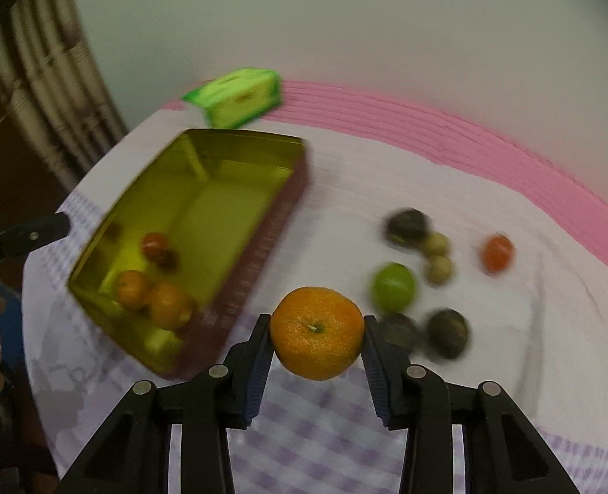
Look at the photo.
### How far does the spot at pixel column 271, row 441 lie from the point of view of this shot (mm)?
Somewhere near 147 millimetres.

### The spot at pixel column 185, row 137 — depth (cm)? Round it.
It's about 29 centimetres away.

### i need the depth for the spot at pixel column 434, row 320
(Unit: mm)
Maybe 158 millimetres.

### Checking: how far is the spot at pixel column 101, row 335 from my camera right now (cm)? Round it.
Close to 20 centimetres.

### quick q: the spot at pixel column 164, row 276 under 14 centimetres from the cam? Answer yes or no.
no

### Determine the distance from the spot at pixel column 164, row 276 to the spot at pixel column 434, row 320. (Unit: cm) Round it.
They're about 24 centimetres apart.

